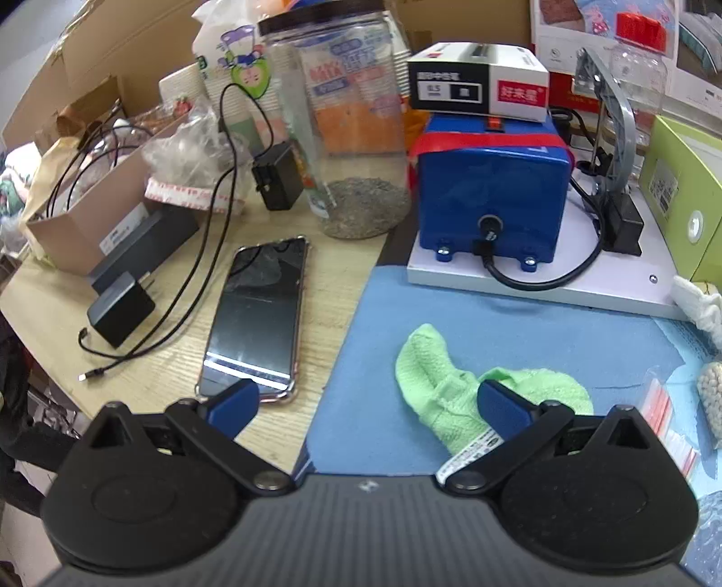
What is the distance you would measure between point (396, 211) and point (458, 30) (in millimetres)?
266

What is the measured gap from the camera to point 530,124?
0.193m

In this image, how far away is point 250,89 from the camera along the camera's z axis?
348 millimetres

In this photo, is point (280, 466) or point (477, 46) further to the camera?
point (477, 46)

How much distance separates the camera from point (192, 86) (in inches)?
14.54

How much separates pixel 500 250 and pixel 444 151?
0.082 meters

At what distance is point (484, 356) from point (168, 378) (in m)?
0.235

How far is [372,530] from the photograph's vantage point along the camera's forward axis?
46 mm

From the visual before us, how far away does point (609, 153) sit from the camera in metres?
0.260

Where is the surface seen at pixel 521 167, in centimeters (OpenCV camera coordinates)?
(8.7, -7.7, 17.1)

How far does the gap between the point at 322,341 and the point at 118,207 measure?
29.9 cm

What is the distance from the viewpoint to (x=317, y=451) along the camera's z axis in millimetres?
171

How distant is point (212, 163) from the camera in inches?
12.00

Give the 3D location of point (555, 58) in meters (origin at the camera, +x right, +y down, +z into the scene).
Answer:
(0.218, -0.287, 0.277)

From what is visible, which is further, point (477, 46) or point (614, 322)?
point (477, 46)

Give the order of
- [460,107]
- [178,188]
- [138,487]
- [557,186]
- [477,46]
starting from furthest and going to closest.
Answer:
[178,188] > [477,46] > [460,107] > [557,186] > [138,487]

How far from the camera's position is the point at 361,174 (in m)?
0.249

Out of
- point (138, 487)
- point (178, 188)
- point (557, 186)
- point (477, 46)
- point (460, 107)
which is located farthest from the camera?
point (178, 188)

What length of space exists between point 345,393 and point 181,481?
14.5 centimetres

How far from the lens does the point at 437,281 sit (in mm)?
231

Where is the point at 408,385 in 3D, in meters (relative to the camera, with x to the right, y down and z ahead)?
(0.020, 0.046, 0.178)

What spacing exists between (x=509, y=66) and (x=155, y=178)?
34.2 cm

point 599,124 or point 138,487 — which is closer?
point 138,487
